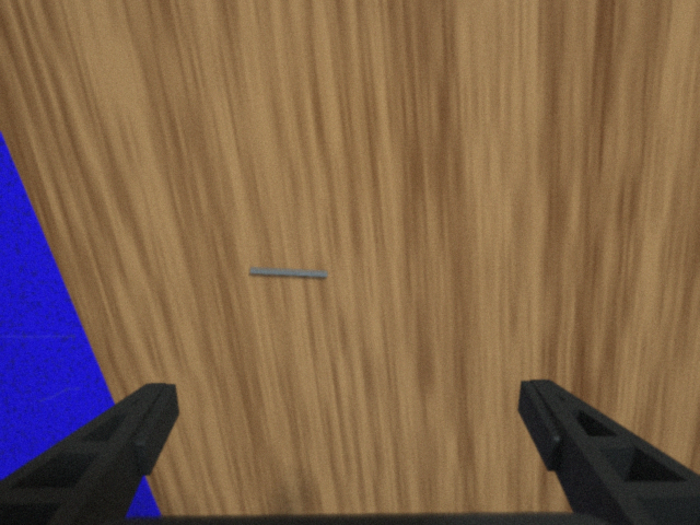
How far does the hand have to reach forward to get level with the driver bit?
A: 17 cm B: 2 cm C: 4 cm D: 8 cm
A
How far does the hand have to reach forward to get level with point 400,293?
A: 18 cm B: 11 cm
A
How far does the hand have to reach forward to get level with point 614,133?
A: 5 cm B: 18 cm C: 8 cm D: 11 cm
B
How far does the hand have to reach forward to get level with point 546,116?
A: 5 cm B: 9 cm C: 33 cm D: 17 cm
D
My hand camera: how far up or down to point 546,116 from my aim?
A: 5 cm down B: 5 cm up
B
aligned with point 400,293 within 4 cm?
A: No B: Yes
A
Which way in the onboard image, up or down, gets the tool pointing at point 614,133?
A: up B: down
A
